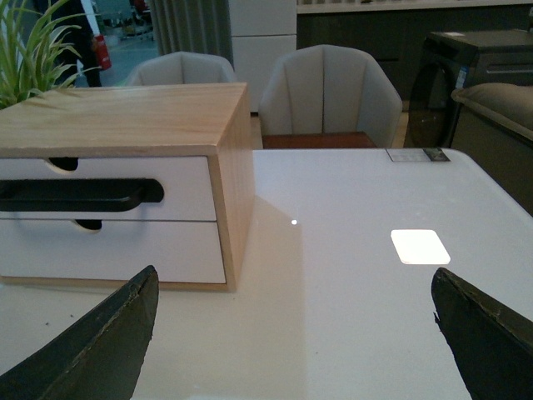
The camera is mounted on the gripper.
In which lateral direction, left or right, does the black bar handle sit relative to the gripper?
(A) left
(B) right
A
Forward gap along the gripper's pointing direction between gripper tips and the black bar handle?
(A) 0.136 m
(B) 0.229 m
B
